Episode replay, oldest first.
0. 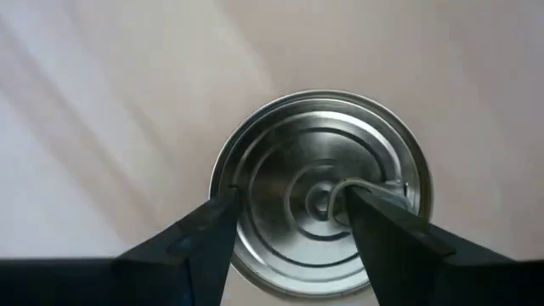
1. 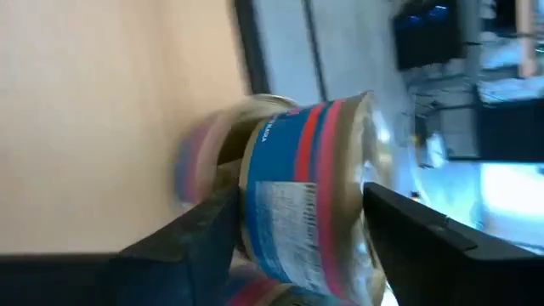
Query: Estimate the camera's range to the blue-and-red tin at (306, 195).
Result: The estimated depth of the blue-and-red tin at (306, 195) from the camera is 8.8 cm.
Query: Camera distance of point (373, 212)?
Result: Point (373, 212) has a depth from the camera of 9.5 cm.
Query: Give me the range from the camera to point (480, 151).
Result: Relative to the camera, point (480, 151) sits at a depth of 240.1 cm.
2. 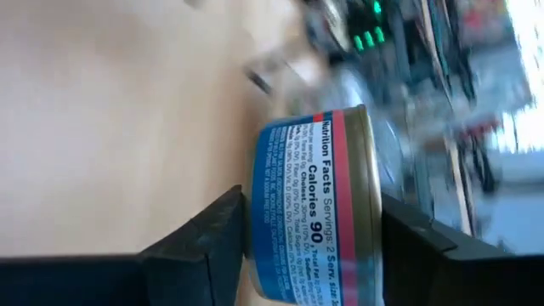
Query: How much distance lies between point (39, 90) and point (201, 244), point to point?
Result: The actual distance between point (39, 90) and point (201, 244) is close to 17.1 cm.
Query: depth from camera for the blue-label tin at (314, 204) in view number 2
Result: The depth of the blue-label tin at (314, 204) in view number 2 is 8.1 cm.
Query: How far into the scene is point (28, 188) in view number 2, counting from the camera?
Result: The camera's distance to point (28, 188) in view number 2 comes out to 15.5 cm.
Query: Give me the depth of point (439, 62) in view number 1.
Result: The camera's distance to point (439, 62) in view number 1 comes out to 205.7 cm.
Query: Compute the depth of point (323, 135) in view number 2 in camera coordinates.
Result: The depth of point (323, 135) in view number 2 is 8.8 cm.
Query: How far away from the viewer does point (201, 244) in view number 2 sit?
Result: The distance from the camera to point (201, 244) in view number 2 is 6.2 cm.
